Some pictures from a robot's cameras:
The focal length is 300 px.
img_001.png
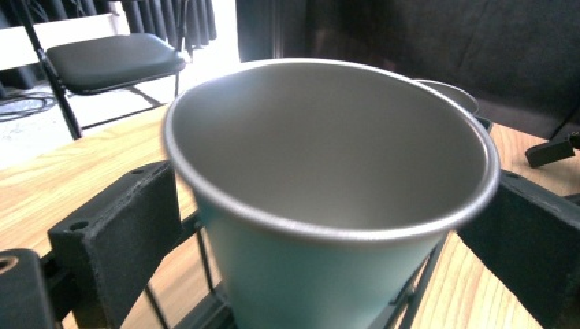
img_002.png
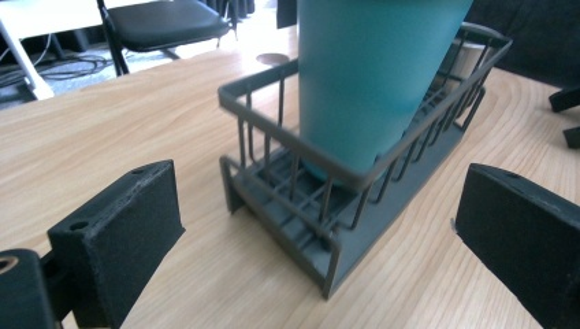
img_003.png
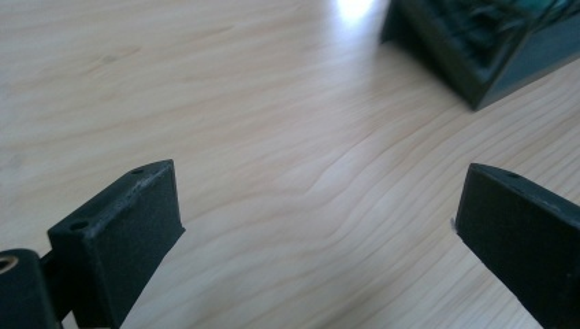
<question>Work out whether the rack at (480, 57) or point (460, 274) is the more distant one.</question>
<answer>the rack at (480, 57)</answer>
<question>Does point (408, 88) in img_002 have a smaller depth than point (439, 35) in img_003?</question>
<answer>yes</answer>
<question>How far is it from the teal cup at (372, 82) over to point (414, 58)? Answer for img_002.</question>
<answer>around 1.9 cm</answer>
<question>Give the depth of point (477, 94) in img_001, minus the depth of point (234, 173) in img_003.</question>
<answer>89.4 cm</answer>
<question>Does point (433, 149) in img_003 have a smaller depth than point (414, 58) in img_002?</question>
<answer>no</answer>
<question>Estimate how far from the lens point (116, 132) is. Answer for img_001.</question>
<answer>around 34.7 cm</answer>
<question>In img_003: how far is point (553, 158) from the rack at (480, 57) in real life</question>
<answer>around 7.4 cm</answer>
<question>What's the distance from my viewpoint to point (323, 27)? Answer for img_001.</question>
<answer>around 135.4 cm</answer>
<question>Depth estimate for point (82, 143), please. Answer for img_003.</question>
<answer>around 15.6 cm</answer>
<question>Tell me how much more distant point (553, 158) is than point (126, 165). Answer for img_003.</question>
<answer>around 2.4 cm</answer>
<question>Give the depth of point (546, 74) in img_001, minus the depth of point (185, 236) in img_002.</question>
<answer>70.9 cm</answer>
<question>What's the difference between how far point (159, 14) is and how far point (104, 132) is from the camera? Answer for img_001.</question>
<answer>around 141.7 cm</answer>
